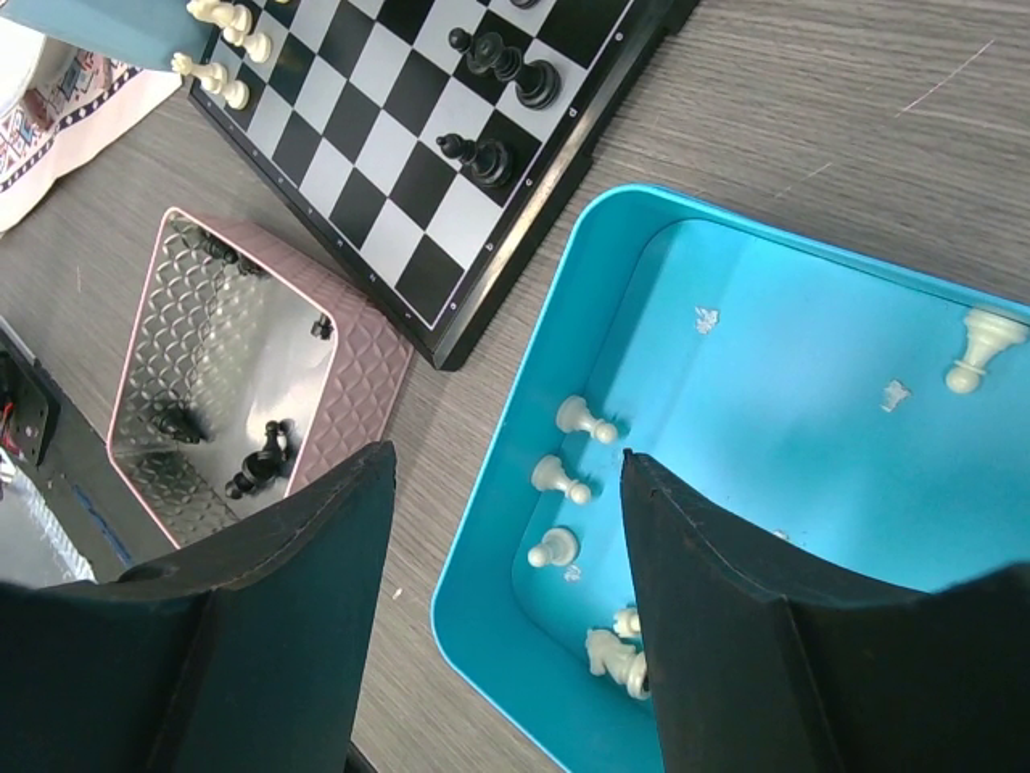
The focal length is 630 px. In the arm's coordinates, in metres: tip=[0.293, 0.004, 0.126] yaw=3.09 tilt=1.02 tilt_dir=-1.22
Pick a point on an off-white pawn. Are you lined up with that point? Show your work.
Off-white pawn: at (573, 417)
Where the gripper would land, going straight down: (667, 440)
Gap right in the picture ≈ -0.034 m
Gap up in the picture ≈ 0.008 m
Picture right, in the arm's axes = (cos(yaw), sin(yaw)) = (cos(3.09), sin(3.09)) = (-0.999, 0.052)
Picture up, in the arm's axes = (-sin(yaw), cos(yaw)) = (-0.052, -0.999)
Move = gap right · picture right + gap up · picture up = -0.034 · (-0.999, 0.052) + 0.008 · (-0.052, -0.999) = (0.034, -0.010) m
Goal = tip + move = (0.293, 0.004) + (0.034, -0.010) = (0.327, -0.006) m
Distance to move = √(0.034² + (-0.010)²) = 0.035 m
Lined up (within 0.02 m)? 0.035 ≥ 0.02, so no
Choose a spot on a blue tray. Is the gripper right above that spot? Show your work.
Blue tray: at (760, 406)
Where the gripper would land, going straight down: (667, 440)
Gap right in the picture ≈ 0.034 m
Gap up in the picture ≈ 0.013 m
Picture right, in the arm's axes = (cos(yaw), sin(yaw)) = (cos(3.09), sin(3.09)) = (-0.999, 0.052)
Picture up, in the arm's axes = (-sin(yaw), cos(yaw)) = (-0.052, -0.999)
Move = gap right · picture right + gap up · picture up = 0.034 · (-0.999, 0.052) + 0.013 · (-0.052, -0.999) = (-0.035, -0.011) m
Goal = tip + move = (0.293, 0.004) + (-0.035, -0.011) = (0.258, -0.007) m
Distance to move = √((-0.035)² + (-0.011)²) = 0.037 m
Lined up (within 0.02 m)? 0.037 ≥ 0.02, so no
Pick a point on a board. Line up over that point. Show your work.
Board: at (356, 95)
Where the gripper would land, going straight down: (667, 440)
Gap right in the picture ≈ -0.156 m
Gap up in the picture ≈ 0.170 m
Picture right, in the arm's axes = (cos(yaw), sin(yaw)) = (cos(3.09), sin(3.09)) = (-0.999, 0.052)
Picture up, in the arm's axes = (-sin(yaw), cos(yaw)) = (-0.052, -0.999)
Move = gap right · picture right + gap up · picture up = -0.156 · (-0.999, 0.052) + 0.170 · (-0.052, -0.999) = (0.147, -0.178) m
Goal = tip + move = (0.293, 0.004) + (0.147, -0.178) = (0.440, -0.174) m
Distance to move = √(0.147² + (-0.178)²) = 0.231 m
Lined up before moving (within 0.02 m)? 0.231 ≥ 0.02, so no
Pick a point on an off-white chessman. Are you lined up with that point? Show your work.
Off-white chessman: at (213, 76)
Where the gripper would land, going straight down: (667, 440)
Gap right in the picture ≈ -0.274 m
Gap up in the picture ≈ 0.211 m
Picture right, in the arm's axes = (cos(yaw), sin(yaw)) = (cos(3.09), sin(3.09)) = (-0.999, 0.052)
Picture up, in the arm's axes = (-sin(yaw), cos(yaw)) = (-0.052, -0.999)
Move = gap right · picture right + gap up · picture up = -0.274 · (-0.999, 0.052) + 0.211 · (-0.052, -0.999) = (0.263, -0.225) m
Goal = tip + move = (0.293, 0.004) + (0.263, -0.225) = (0.556, -0.221) m
Distance to move = √(0.263² + (-0.225)²) = 0.346 m
Lined up (within 0.02 m)? 0.346 ≥ 0.02, so no
